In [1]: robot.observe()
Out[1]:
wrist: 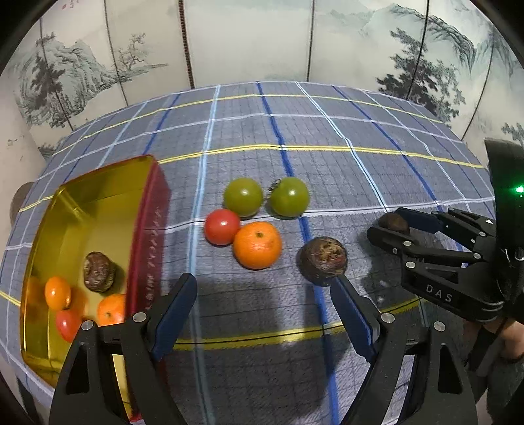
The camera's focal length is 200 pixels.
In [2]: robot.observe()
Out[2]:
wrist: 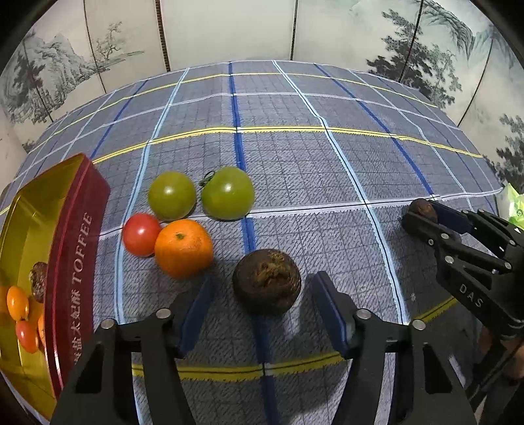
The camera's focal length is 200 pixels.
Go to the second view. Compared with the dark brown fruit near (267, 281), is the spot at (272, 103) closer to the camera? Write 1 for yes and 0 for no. 0
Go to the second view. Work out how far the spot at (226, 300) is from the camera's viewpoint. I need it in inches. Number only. 4.6
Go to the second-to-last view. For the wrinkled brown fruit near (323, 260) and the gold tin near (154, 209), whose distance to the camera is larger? gold tin
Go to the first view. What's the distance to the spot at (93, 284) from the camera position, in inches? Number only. 5.0
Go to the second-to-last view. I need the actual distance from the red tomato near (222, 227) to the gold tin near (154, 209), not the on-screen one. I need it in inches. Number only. 2.6
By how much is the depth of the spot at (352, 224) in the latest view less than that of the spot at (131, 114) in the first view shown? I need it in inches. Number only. 9.0
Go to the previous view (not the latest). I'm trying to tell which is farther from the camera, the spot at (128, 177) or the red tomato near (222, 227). spot at (128, 177)
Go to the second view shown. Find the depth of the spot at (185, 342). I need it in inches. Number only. 2.5
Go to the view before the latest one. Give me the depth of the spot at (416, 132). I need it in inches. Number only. 12.8
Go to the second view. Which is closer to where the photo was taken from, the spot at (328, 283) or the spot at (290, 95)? spot at (328, 283)
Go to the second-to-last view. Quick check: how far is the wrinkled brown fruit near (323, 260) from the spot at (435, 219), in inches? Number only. 4.9
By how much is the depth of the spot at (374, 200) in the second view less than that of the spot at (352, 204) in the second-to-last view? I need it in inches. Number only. 1.6
